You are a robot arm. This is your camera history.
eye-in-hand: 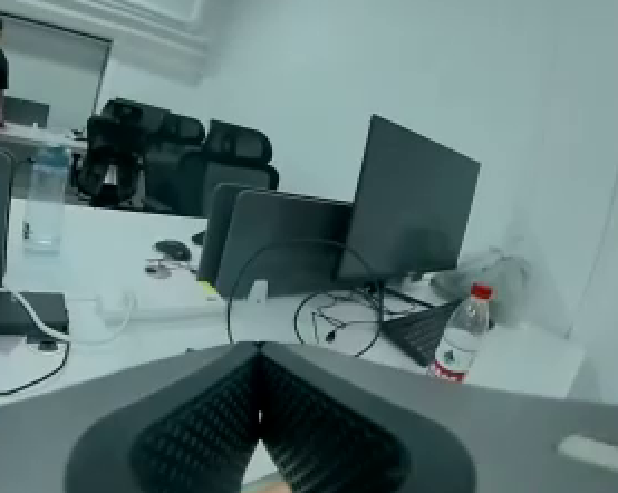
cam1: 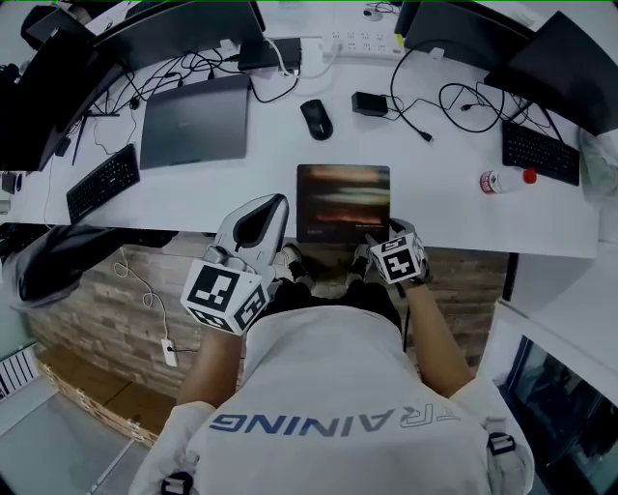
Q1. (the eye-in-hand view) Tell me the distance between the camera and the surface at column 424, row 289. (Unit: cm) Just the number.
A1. 114.7

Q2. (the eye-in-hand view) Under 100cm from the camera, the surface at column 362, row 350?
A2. Yes.

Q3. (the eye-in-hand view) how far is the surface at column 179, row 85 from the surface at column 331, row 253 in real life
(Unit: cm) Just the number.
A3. 304.5

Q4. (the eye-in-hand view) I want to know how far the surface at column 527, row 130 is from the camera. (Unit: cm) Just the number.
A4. 115.8

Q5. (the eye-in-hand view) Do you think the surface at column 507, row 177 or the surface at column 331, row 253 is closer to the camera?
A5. surface at column 331, row 253

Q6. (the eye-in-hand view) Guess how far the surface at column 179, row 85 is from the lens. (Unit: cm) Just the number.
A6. 300.1

